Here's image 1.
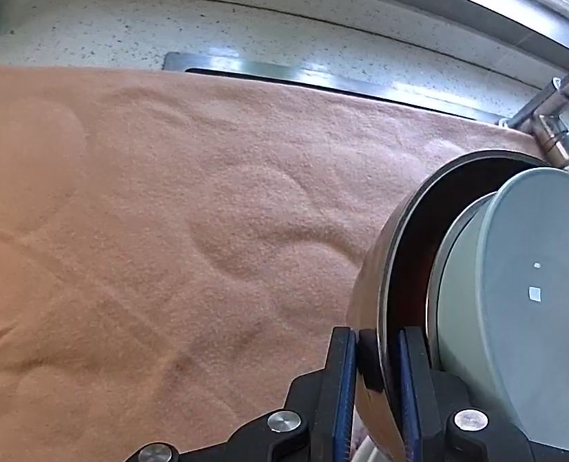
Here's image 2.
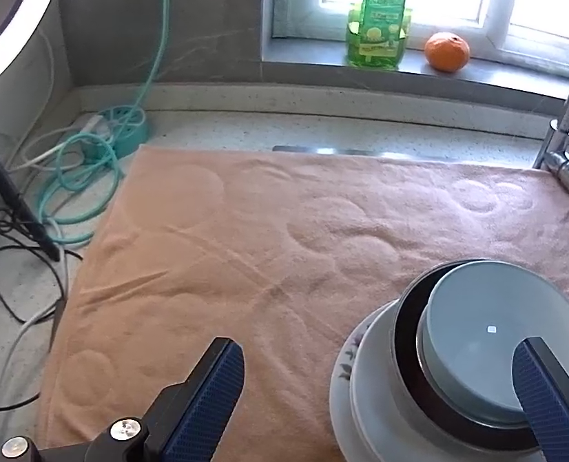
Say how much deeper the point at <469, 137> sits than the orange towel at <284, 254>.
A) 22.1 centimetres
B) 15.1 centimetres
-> A) 22.1 centimetres
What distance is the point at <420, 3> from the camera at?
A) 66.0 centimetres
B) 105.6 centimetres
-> A) 66.0 centimetres
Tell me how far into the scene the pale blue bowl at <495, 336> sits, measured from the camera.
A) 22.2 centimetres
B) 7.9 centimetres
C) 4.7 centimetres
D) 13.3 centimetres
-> A) 22.2 centimetres
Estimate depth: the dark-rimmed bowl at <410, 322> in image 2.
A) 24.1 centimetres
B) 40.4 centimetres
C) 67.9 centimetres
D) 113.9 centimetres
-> A) 24.1 centimetres
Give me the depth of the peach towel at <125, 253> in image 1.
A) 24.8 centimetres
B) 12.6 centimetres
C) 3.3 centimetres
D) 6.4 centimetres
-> A) 24.8 centimetres
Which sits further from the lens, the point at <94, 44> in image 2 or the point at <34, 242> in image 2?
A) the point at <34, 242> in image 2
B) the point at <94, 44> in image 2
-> B) the point at <94, 44> in image 2
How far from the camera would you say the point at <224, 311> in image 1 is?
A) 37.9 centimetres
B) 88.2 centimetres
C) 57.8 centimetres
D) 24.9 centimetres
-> D) 24.9 centimetres
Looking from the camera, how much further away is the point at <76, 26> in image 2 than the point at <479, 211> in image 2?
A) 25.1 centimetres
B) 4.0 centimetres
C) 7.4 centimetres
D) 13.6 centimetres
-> D) 13.6 centimetres
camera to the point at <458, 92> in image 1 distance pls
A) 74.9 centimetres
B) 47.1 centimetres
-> B) 47.1 centimetres
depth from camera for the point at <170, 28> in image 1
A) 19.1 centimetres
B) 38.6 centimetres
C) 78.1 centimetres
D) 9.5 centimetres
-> B) 38.6 centimetres
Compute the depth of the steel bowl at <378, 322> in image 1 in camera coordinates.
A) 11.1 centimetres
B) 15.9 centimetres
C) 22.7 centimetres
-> A) 11.1 centimetres
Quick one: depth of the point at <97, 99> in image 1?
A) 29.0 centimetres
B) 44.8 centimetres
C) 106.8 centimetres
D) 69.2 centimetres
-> A) 29.0 centimetres
